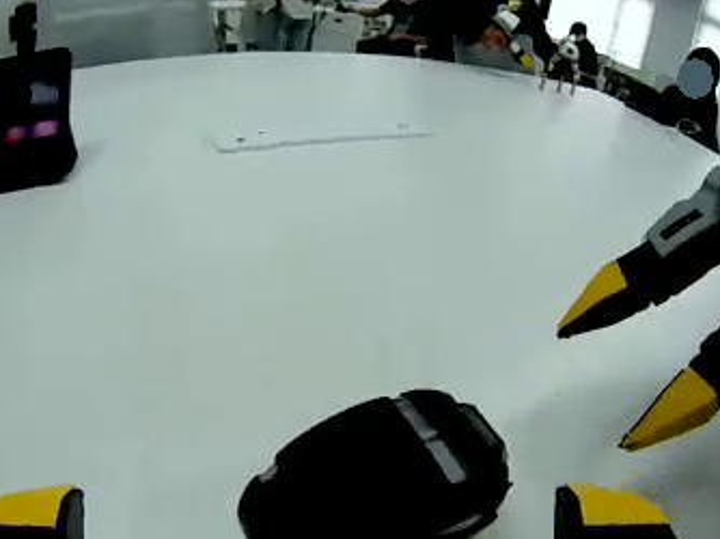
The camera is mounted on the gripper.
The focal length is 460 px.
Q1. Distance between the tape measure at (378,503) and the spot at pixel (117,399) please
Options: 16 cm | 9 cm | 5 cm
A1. 16 cm

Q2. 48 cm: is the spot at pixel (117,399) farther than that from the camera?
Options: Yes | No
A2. No

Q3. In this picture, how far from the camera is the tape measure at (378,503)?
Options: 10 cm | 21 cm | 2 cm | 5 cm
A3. 10 cm

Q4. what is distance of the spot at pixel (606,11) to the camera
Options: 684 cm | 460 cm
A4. 460 cm

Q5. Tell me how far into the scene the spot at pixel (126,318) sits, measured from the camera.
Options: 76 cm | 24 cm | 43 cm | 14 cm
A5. 24 cm

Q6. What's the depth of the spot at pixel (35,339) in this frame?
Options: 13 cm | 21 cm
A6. 21 cm

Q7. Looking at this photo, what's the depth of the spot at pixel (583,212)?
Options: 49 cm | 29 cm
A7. 49 cm

